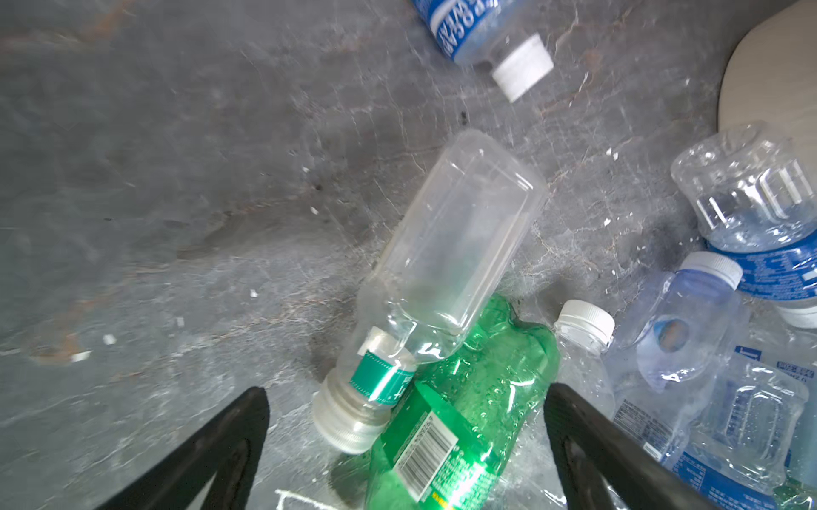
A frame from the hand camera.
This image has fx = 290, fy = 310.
The width of the green-printed label at column 381, row 381 is 2.8 centimeters.
The z-distance from the camera to the green-printed label at column 381, row 381 is 14.3 centimeters.
Ranking the blue-labelled bottle at column 478, row 32 and the green bottle at column 441, row 452 by depth, the farther comes out as the blue-labelled bottle.
